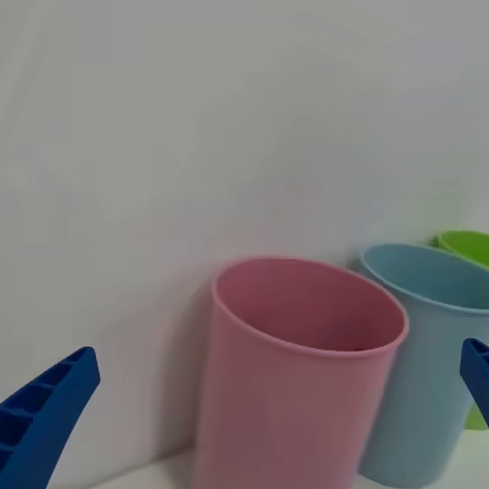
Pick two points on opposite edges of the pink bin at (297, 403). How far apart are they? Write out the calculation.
True size ≈ 14.4 cm
Edge pixels: (198, 404), (372, 425)
Size in pixels = √((372 − 198)² + (425 − 404)²) = 175 px
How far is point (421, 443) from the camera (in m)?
0.492
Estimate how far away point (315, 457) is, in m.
0.366
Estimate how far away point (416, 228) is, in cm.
61.4
